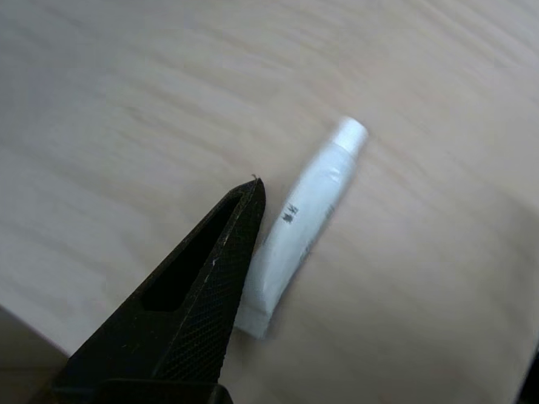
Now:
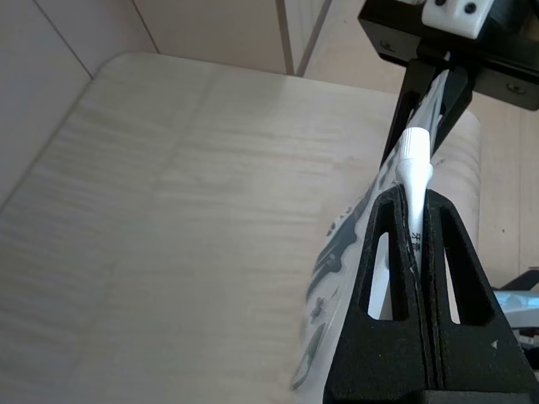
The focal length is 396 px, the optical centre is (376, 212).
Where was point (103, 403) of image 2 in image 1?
out of view
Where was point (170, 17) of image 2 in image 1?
out of view
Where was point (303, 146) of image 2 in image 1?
out of view
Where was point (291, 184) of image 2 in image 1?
out of view
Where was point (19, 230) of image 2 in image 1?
out of view
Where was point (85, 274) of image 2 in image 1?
out of view
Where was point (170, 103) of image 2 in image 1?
out of view
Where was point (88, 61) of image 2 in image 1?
out of view
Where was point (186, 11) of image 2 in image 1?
out of view
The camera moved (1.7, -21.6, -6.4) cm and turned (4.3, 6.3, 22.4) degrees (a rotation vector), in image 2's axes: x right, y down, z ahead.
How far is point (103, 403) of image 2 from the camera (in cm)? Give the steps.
Same point in image 1: out of view, so can't triangulate
Depth ≈ 23.6 cm
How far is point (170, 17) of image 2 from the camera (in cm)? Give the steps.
Same point in image 1: out of view, so can't triangulate
Depth ≈ 32.5 cm
